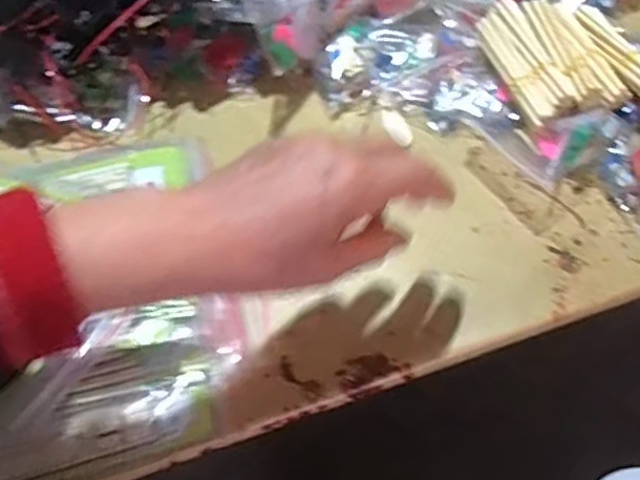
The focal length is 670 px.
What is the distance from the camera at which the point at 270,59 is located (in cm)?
52.6

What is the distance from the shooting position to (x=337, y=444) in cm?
112.1

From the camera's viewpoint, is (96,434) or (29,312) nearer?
(29,312)

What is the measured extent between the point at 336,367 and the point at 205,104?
0.260 m

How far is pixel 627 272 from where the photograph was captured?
40.0 cm

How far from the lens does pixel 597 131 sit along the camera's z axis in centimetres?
45.9

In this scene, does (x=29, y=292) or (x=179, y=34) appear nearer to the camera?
(x=29, y=292)

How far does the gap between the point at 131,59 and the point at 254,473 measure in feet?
2.510

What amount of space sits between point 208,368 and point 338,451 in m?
0.792

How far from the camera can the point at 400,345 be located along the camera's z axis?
38.8cm

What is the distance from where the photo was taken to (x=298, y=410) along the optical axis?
368 millimetres

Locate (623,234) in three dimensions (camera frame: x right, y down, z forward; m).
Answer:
(0.197, -0.004, 0.421)

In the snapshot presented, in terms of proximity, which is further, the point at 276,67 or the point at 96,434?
the point at 276,67

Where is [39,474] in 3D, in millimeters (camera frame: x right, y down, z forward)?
(-149, 125, 362)

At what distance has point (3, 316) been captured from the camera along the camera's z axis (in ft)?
0.846

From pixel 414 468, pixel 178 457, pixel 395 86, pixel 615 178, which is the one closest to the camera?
pixel 178 457

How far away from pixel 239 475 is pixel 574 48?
0.866 m

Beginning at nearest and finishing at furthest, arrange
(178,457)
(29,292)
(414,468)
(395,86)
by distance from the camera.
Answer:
(29,292)
(178,457)
(395,86)
(414,468)

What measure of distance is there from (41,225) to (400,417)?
3.090ft

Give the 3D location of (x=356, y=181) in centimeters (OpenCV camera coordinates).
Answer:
(1.7, -2.6, 30.6)

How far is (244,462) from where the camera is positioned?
1.101 meters

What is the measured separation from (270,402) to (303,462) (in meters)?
0.792

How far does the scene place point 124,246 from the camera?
27.9 centimetres
